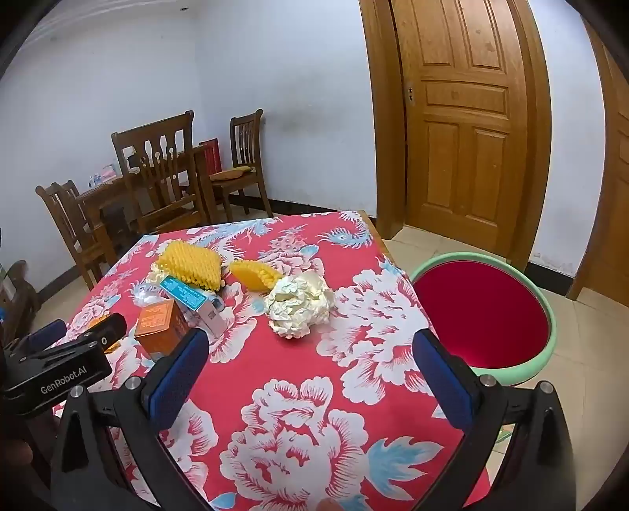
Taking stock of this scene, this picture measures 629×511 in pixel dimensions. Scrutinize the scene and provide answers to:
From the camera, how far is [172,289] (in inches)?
9.34

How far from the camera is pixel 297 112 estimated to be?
147.7 centimetres

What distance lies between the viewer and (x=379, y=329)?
230 mm

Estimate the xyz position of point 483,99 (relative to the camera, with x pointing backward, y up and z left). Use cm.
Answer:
(-86.2, 90.1, -95.5)

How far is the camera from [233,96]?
5.822 feet

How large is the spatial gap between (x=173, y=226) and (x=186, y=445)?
3.826 feet

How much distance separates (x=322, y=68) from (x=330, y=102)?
25.2 cm

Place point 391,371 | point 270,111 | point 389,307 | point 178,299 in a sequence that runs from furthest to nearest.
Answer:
point 270,111, point 389,307, point 178,299, point 391,371

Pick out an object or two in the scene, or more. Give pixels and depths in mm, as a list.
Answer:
- red basin (481, 315): 365 mm
- crumpled white paper ball (298, 308): 216 mm

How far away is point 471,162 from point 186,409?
1593 millimetres

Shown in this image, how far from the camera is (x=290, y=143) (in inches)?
65.07

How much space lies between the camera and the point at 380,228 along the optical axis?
1.509m

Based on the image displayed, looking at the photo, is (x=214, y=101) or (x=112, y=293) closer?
(x=112, y=293)

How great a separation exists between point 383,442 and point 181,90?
10.091ft

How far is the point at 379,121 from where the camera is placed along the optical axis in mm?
1157

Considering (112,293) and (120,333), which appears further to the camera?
(112,293)

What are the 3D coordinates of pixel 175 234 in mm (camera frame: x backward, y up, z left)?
(-513, 63, 331)

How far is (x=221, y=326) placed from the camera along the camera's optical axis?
0.789ft
